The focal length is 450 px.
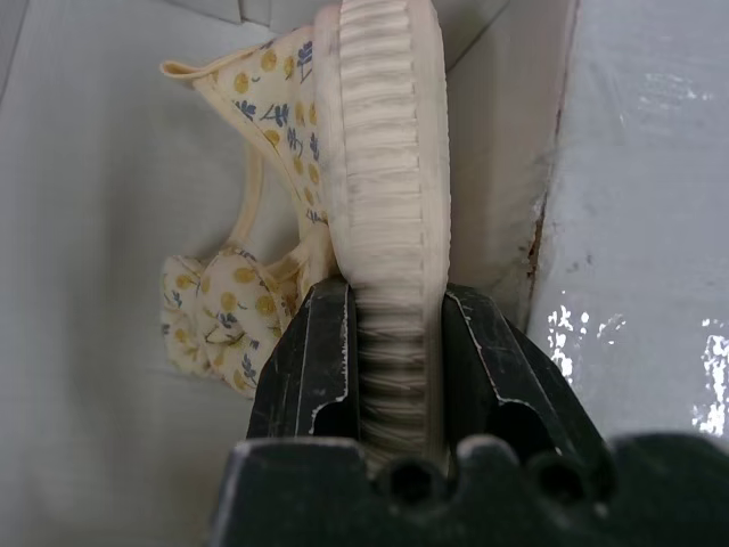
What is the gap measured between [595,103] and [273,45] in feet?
0.281

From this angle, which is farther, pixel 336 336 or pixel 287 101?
pixel 287 101

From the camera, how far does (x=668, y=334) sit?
93 millimetres

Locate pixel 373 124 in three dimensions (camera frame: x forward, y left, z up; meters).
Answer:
(0.083, -0.003, 0.027)

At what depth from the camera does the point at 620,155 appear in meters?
0.091

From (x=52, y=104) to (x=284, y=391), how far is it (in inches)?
8.38

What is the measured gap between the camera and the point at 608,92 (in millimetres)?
89

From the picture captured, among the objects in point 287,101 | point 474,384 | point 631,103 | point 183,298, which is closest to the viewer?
point 474,384

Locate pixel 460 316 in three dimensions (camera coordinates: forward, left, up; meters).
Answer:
(0.078, -0.018, -0.008)

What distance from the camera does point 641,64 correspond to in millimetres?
90

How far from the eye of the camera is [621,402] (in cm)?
9.2

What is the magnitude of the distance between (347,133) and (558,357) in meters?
0.061

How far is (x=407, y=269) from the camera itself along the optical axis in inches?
3.26

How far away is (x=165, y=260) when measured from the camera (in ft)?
0.676

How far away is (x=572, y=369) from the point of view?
9.1 centimetres

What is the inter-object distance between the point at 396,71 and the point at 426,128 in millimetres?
12

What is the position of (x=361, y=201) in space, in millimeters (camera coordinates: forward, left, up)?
(85, -1, 13)

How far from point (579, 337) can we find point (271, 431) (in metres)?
0.065

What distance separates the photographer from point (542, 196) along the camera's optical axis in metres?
0.090

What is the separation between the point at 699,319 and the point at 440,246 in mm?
58

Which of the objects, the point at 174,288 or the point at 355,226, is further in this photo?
the point at 174,288

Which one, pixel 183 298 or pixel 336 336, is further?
pixel 183 298

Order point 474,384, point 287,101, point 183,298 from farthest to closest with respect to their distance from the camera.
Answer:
point 183,298
point 287,101
point 474,384
